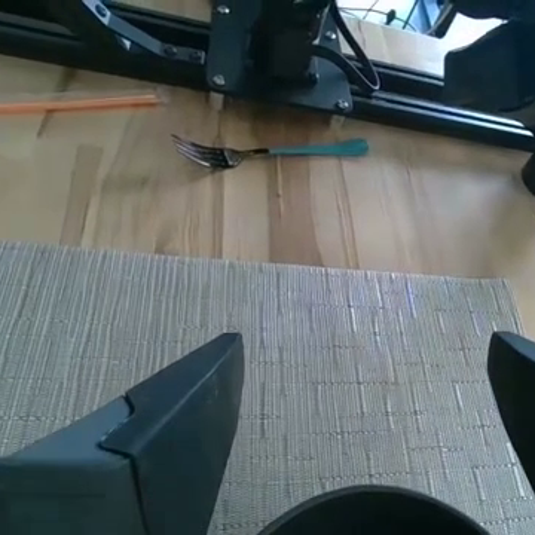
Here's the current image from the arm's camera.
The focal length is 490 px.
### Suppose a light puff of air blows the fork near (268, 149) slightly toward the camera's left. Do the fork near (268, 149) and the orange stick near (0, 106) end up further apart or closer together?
closer together

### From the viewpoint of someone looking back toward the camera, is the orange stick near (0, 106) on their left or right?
right

